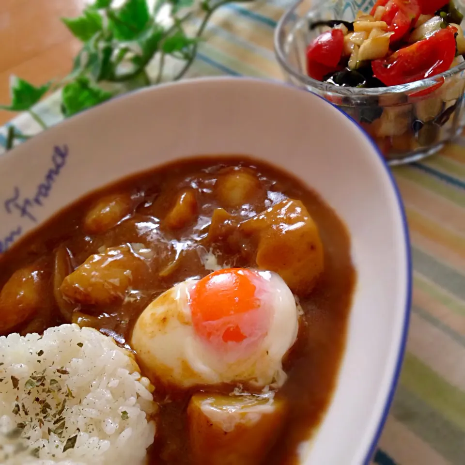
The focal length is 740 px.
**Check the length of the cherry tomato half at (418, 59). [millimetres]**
37 mm

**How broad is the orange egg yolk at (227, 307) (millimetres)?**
28 mm

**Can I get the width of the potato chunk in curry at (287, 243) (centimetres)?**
2.9 cm

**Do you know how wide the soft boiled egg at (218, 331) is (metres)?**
0.042 m

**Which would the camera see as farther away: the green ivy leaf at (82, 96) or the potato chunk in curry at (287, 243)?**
The green ivy leaf

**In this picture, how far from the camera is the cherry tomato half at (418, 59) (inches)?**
12.4 in

